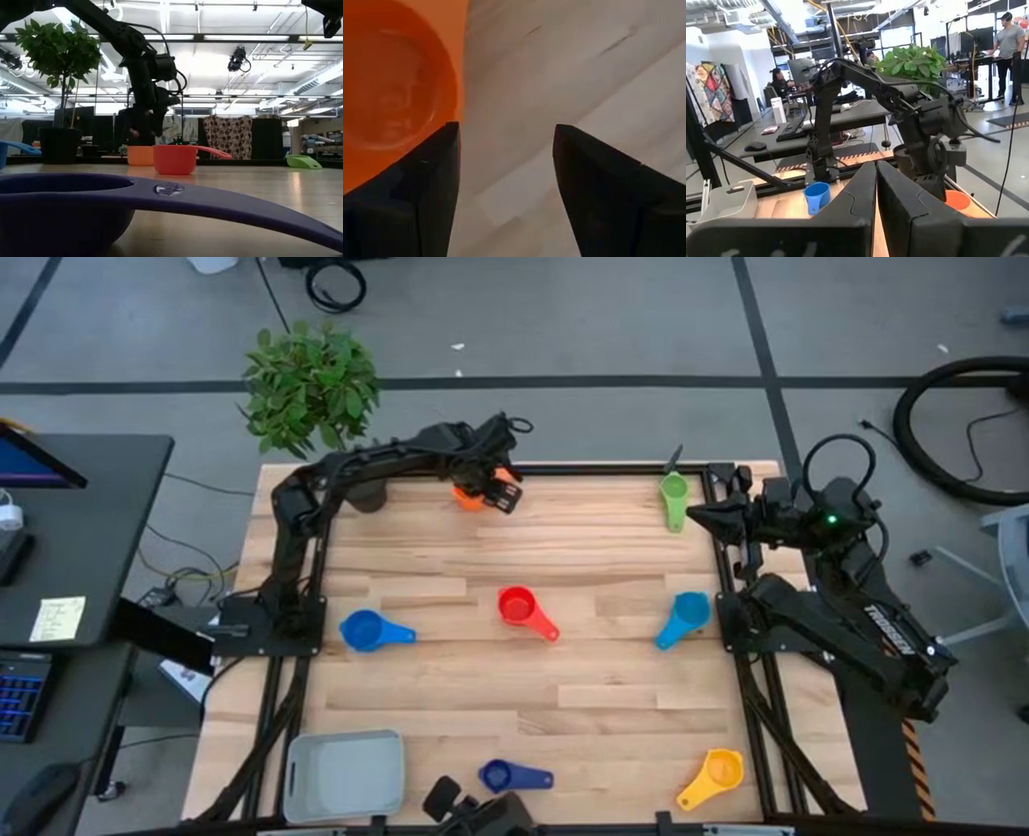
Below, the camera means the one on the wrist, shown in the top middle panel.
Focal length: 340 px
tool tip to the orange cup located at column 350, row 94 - 9.7 cm.
